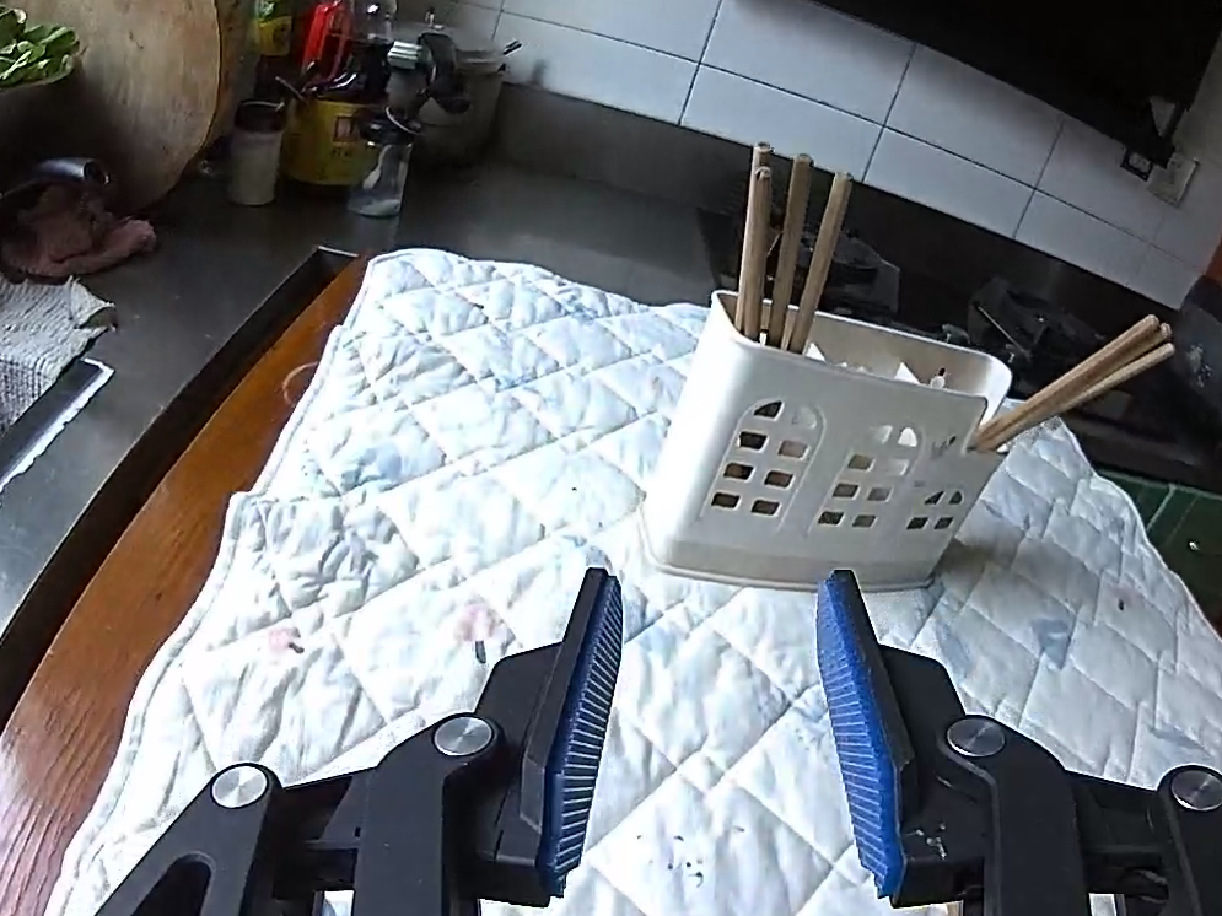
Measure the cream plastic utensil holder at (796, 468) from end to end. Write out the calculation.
Actual span ~ 15.5 cm
Edge pixels: (797, 586), (863, 324)
Span in pixels = sqrt((863 - 797)**2 + (586 - 324)**2) = 270 px
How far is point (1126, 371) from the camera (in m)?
0.347
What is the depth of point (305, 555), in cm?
31.6
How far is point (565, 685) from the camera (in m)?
0.089
